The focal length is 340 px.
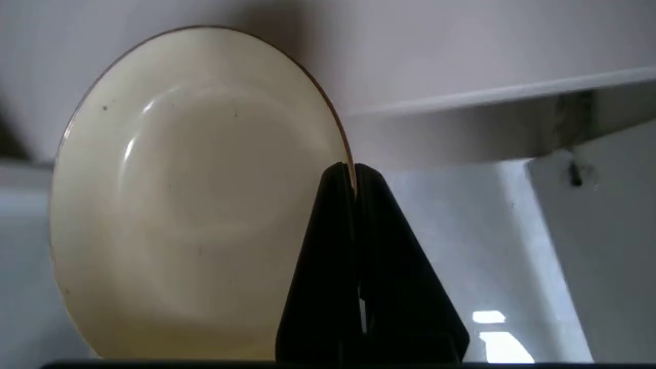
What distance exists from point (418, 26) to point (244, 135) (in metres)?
0.100

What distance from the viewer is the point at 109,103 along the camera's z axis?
0.148 m

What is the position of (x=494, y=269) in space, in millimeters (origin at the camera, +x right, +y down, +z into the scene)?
(247, 128, 497)

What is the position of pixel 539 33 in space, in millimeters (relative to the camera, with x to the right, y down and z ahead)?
(95, -67, 151)

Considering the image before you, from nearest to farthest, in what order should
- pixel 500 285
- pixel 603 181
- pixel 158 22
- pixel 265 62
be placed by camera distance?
pixel 265 62, pixel 158 22, pixel 603 181, pixel 500 285

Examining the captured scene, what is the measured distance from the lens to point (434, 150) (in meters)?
0.414

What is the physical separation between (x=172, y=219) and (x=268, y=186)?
5.0cm

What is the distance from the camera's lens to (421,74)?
0.535 ft

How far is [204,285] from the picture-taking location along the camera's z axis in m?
0.158

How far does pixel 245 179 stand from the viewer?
0.505 feet

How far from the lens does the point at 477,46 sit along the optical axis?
157 mm

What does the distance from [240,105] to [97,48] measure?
13.5cm

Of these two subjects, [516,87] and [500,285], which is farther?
[500,285]

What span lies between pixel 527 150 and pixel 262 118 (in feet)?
1.145

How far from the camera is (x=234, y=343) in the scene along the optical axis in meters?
0.151

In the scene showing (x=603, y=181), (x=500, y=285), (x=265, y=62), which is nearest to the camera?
(x=265, y=62)

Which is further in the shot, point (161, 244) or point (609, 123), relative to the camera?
point (609, 123)

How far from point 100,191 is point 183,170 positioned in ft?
0.129

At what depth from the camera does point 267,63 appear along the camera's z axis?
0.452 feet

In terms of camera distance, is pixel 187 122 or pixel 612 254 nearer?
pixel 187 122

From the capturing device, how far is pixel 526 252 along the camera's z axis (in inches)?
19.12

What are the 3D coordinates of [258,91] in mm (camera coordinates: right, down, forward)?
(-30, -40, 148)

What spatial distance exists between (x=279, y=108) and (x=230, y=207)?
0.167ft
